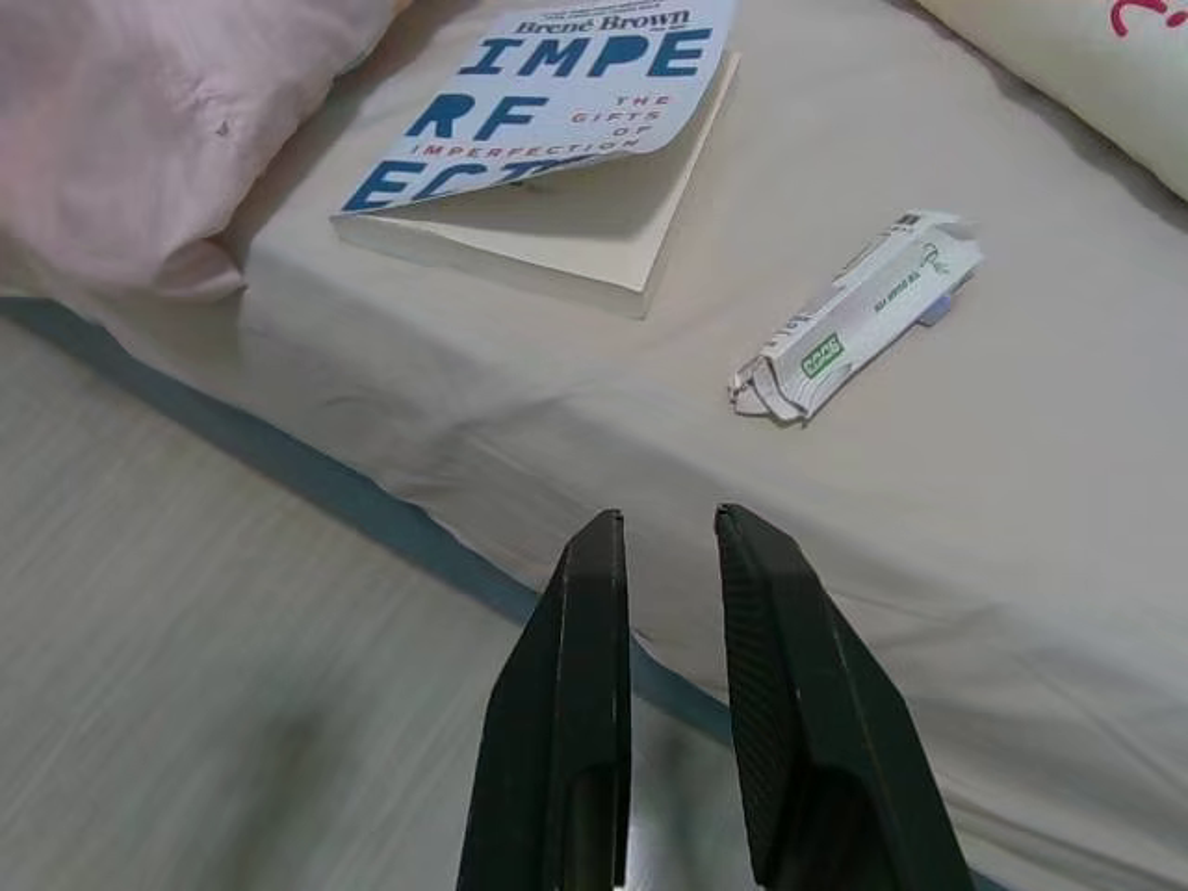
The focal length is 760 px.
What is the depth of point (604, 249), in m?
0.31
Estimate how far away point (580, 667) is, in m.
0.07
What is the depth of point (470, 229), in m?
0.31
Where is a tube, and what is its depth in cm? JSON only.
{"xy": [854, 316], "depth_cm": 29.6}
